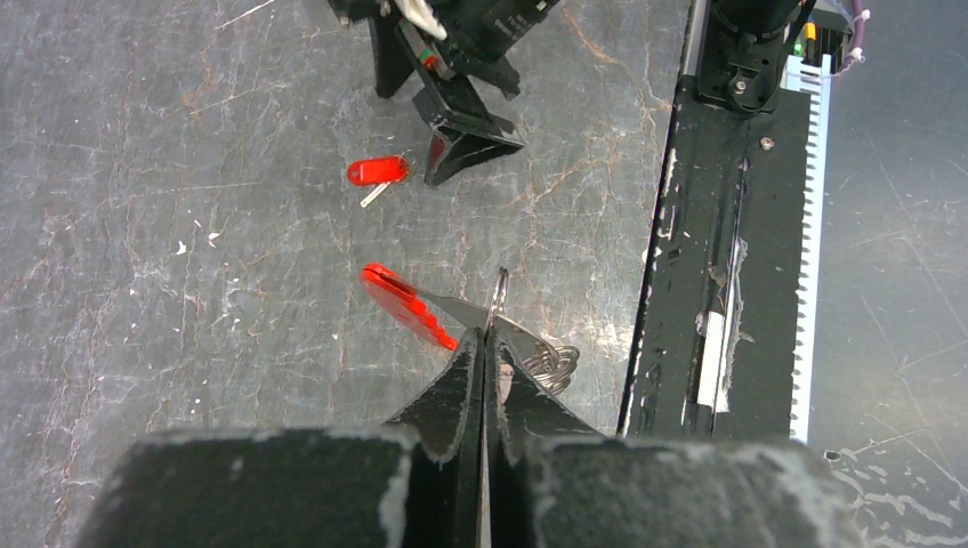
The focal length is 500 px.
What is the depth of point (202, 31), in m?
0.44
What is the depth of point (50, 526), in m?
0.32
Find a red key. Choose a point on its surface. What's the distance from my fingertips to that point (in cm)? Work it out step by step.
Where the fingertips would meet: at (485, 337), depth ~ 14.9 cm
Red key: at (378, 170), depth ~ 39.6 cm
Ahead = object depth - fingertip depth = 39.6 - 14.9 = 24.7 cm
Right of the fingertips ~ -8.9 cm
Down from the fingertips ~ -10.3 cm
Total distance = sqrt(ahead**2 + right**2 + down**2) = sqrt(24.7**2 + (-8.9)**2 + (-10.3)**2) = 28.2 cm
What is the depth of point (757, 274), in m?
0.38
